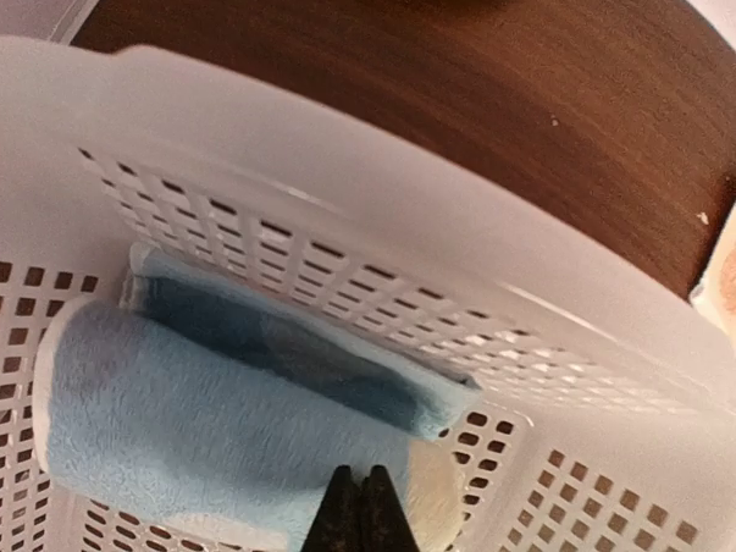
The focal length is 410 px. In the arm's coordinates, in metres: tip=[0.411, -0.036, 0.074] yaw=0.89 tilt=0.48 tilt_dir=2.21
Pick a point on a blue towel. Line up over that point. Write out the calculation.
Blue towel: pixel (230, 319)
Where the gripper would land: (338, 405)
Error right in the image ≈ -0.036 m
Error up in the image ≈ 0.039 m
Image right, in the arm's axes = (cos(yaw), sin(yaw)) = (cos(0.89), sin(0.89)) = (0.629, 0.777)
Image up, in the arm's axes = (-sin(yaw), cos(yaw)) = (-0.777, 0.629)
Move = error right * image right + error up * image up = -0.036 * (0.629, 0.777) + 0.039 * (-0.777, 0.629) = (-0.053, -0.003) m
Target = tip + move = (0.411, -0.036) + (-0.053, -0.003) = (0.358, -0.039) m
Distance to move = sqrt((-0.053)^2 + (-0.003)^2) = 0.053 m
Already lined up (within 0.02 m)? 0.053 >= 0.02, so no
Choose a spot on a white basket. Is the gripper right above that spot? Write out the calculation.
White basket: pixel (596, 445)
Where the gripper would land: (338, 405)
Error right in the image ≈ 0.098 m
Error up in the image ≈ -0.015 m
Image right, in the arm's axes = (cos(yaw), sin(yaw)) = (cos(0.89), sin(0.89)) = (0.629, 0.777)
Image up, in the arm's axes = (-sin(yaw), cos(yaw)) = (-0.777, 0.629)
Move = error right * image right + error up * image up = 0.098 * (0.629, 0.777) + (-0.015) * (-0.777, 0.629) = (0.073, 0.067) m
Target = tip + move = (0.411, -0.036) + (0.073, 0.067) = (0.484, 0.031) m
Distance to move = sqrt(0.073^2 + 0.067^2) = 0.099 m
Lined up (within 0.02 m)? 0.099 >= 0.02, so no
